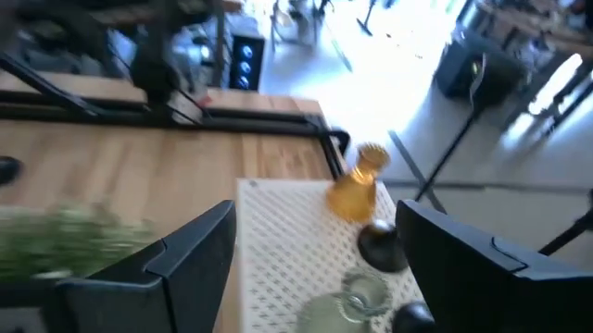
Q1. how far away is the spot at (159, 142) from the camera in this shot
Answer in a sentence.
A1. From the lens, the spot at (159, 142) is about 617 millimeters away.

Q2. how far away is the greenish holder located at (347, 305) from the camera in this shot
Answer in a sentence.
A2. From the lens, the greenish holder located at (347, 305) is about 223 millimeters away.

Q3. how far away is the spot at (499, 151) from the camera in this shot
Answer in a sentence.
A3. From the lens, the spot at (499, 151) is about 2655 millimeters away.

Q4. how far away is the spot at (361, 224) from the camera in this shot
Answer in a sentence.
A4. From the lens, the spot at (361, 224) is about 387 millimeters away.

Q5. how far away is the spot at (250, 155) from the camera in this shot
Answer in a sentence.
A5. From the lens, the spot at (250, 155) is about 644 millimeters away.

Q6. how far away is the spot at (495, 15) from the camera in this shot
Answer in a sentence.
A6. From the lens, the spot at (495, 15) is about 3232 millimeters away.

